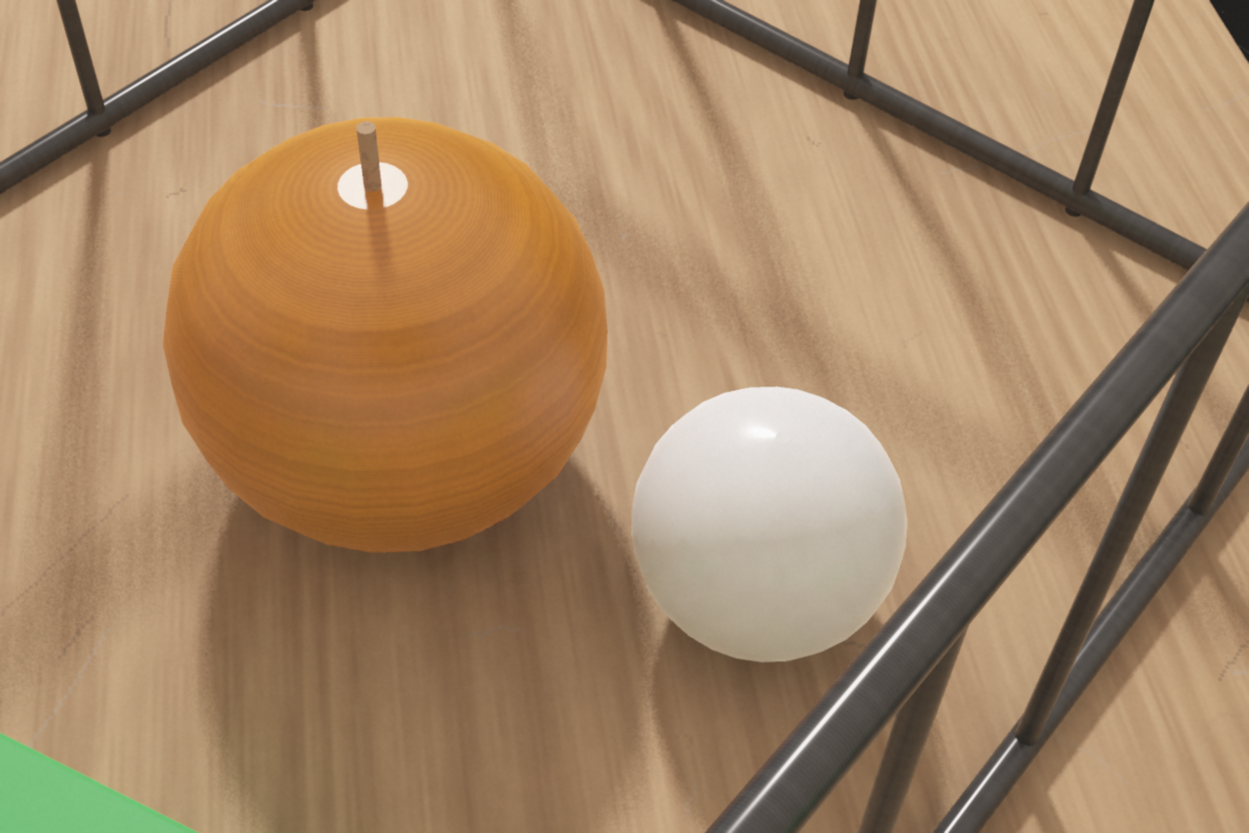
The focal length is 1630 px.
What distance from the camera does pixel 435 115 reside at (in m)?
0.322

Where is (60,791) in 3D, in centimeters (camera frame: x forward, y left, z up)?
(18.7, 6.5, -4.3)

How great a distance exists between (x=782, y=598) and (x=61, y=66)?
0.648 feet

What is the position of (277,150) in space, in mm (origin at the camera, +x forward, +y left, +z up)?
(232, 49, 38)

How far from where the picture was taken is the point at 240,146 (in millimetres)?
314

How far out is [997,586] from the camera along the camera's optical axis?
12.7 centimetres

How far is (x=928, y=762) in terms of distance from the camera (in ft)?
0.771

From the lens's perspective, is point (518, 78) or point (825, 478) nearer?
point (825, 478)

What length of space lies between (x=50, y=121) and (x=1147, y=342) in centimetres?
24.1

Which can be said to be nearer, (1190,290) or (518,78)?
(1190,290)

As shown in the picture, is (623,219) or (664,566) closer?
(664,566)

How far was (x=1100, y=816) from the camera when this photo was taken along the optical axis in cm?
23.0

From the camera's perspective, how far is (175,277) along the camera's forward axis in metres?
0.231

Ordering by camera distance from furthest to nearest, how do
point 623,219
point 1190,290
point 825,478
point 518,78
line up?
point 518,78 → point 623,219 → point 825,478 → point 1190,290

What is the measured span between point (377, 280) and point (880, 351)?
10.6 centimetres

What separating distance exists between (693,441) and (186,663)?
8.3 cm

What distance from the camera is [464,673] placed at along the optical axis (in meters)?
0.242

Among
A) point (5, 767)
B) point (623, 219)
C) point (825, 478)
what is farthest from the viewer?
point (623, 219)

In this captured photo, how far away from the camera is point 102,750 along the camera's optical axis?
0.232 meters

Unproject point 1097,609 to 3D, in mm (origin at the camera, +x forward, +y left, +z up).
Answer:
(204, -59, -24)

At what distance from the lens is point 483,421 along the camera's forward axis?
0.718ft

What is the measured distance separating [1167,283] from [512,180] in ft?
0.442

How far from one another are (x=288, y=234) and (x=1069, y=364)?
0.142 m
